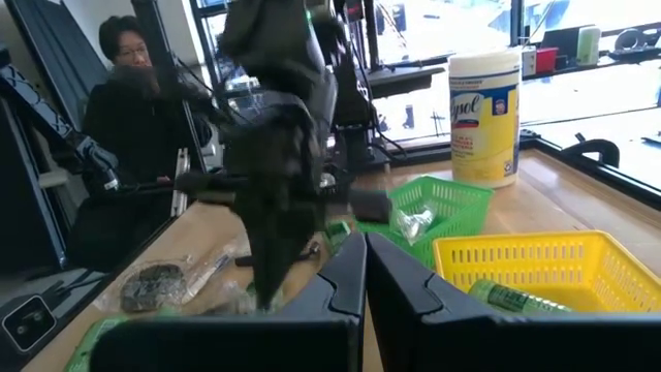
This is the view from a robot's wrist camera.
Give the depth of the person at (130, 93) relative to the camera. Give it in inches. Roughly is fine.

approximately 55 in

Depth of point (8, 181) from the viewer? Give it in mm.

approximately 2084 mm

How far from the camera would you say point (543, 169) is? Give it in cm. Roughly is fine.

approximately 59 cm

